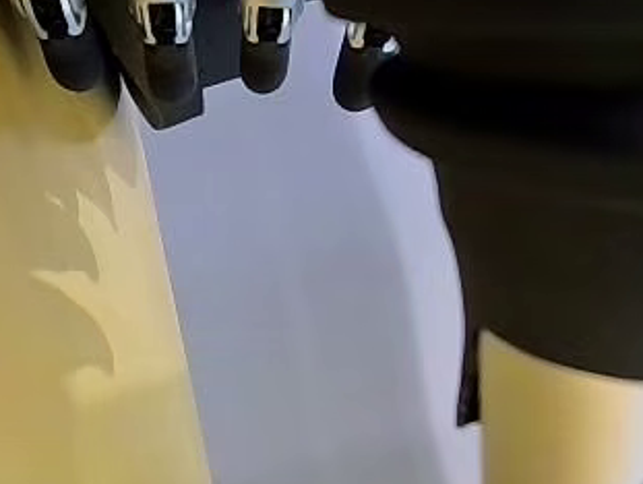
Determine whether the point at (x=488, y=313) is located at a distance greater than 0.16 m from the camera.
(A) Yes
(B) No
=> (B)
